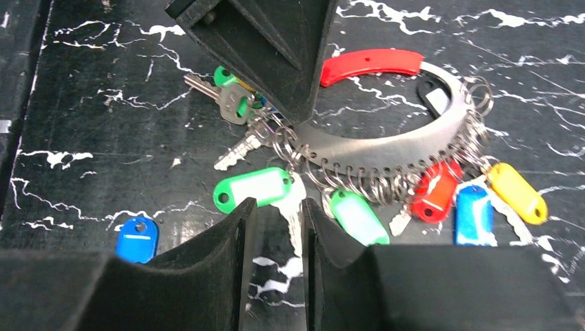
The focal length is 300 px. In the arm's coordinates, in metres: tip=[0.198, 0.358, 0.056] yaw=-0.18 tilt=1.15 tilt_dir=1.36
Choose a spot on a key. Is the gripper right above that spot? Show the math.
Key: at (287, 205)
Spot straight below the gripper: (274, 214)
Gap right in the image ≈ 0.008 m
Gap up in the image ≈ 0.006 m
Image right, in the arm's axes = (cos(yaw), sin(yaw)) = (cos(-0.18), sin(-0.18)) = (0.984, -0.179)
Image up, in the arm's axes = (-sin(yaw), cos(yaw)) = (0.179, 0.984)
Move = gap right * image right + gap up * image up = 0.008 * (0.984, -0.179) + 0.006 * (0.179, 0.984) = (0.009, 0.004) m
Goal = tip + move = (0.198, 0.358) + (0.009, 0.004) = (0.207, 0.362) m
Length of the move = sqrt(0.009^2 + 0.004^2) = 0.010 m
Lined up (within 0.02 m)? 0.010 < 0.02, so yes
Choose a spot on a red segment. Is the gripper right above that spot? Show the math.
Red segment: at (437, 185)
Spot straight below the gripper: (274, 214)
Gap right in the image ≈ 0.104 m
Gap up in the image ≈ 0.017 m
Image right, in the arm's axes = (cos(yaw), sin(yaw)) = (cos(-0.18), sin(-0.18)) = (0.984, -0.179)
Image up, in the arm's axes = (-sin(yaw), cos(yaw)) = (0.179, 0.984)
Move = gap right * image right + gap up * image up = 0.104 * (0.984, -0.179) + 0.017 * (0.179, 0.984) = (0.105, -0.002) m
Goal = tip + move = (0.198, 0.358) + (0.105, -0.002) = (0.303, 0.356) m
Length of the move = sqrt(0.105^2 + (-0.002)^2) = 0.105 m
Lined up (within 0.02 m)? 0.105 >= 0.02, so no
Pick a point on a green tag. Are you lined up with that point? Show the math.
Green tag: at (265, 184)
Spot straight below the gripper: (274, 214)
Gap right in the image ≈ -0.006 m
Gap up in the image ≈ 0.017 m
Image right, in the arm's axes = (cos(yaw), sin(yaw)) = (cos(-0.18), sin(-0.18)) = (0.984, -0.179)
Image up, in the arm's axes = (-sin(yaw), cos(yaw)) = (0.179, 0.984)
Move = gap right * image right + gap up * image up = -0.006 * (0.984, -0.179) + 0.017 * (0.179, 0.984) = (-0.003, 0.018) m
Goal = tip + move = (0.198, 0.358) + (-0.003, 0.018) = (0.195, 0.376) m
Length of the move = sqrt((-0.003)^2 + 0.018^2) = 0.018 m
Lined up (within 0.02 m)? 0.018 < 0.02, so yes
